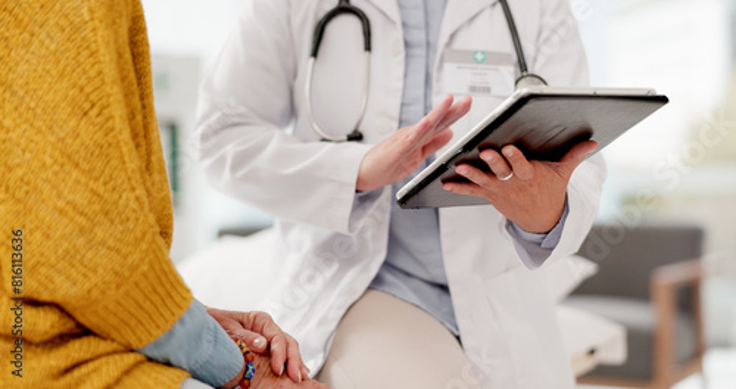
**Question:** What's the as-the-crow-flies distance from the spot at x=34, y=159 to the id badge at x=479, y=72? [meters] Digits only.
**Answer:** 0.614

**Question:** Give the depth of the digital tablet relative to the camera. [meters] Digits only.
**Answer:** 1.003

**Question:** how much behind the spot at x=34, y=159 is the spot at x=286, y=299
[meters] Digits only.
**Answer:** 0.465

